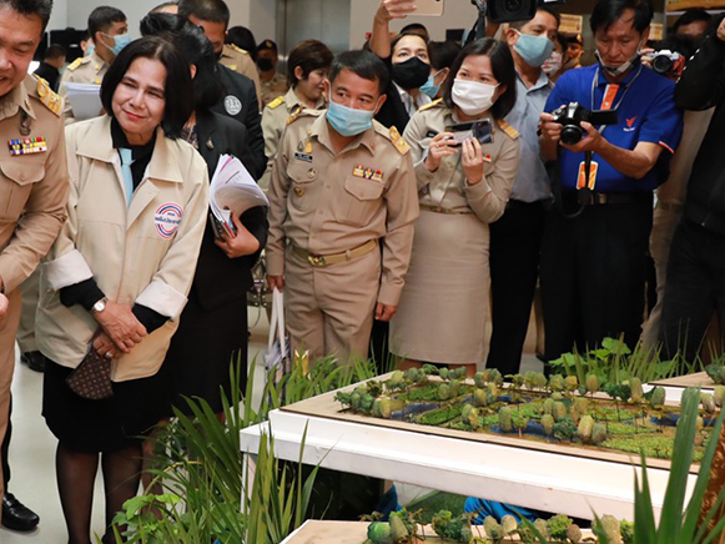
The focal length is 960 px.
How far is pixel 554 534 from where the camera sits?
51.8 inches

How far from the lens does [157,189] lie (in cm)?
236

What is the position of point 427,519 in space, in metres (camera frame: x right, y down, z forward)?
(0.09, 0.36, 1.44)

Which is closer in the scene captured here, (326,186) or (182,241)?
(182,241)

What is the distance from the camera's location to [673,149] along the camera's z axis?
3.32m

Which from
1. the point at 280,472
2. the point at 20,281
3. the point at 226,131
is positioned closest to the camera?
the point at 280,472

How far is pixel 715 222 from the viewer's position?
9.90 feet

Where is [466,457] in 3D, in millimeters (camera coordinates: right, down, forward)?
(153, 281, 1503)

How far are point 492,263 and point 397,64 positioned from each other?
4.85 feet

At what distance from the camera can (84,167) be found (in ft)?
7.65

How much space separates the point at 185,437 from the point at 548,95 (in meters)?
2.21

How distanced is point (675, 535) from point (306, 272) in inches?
88.7

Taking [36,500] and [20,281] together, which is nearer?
[20,281]

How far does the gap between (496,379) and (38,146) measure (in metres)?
1.12

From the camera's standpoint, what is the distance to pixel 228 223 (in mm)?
2575

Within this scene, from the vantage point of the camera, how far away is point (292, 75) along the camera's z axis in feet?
17.0

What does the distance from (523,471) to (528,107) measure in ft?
8.18

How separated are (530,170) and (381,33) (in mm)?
762

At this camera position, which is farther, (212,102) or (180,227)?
(212,102)

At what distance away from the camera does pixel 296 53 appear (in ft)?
16.4

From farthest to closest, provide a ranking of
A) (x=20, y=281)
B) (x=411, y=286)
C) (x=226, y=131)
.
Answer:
(x=411, y=286) > (x=226, y=131) > (x=20, y=281)

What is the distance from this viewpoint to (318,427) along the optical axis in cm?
168

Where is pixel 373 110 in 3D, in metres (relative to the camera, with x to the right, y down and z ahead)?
(0.03, -0.52, 3.07)
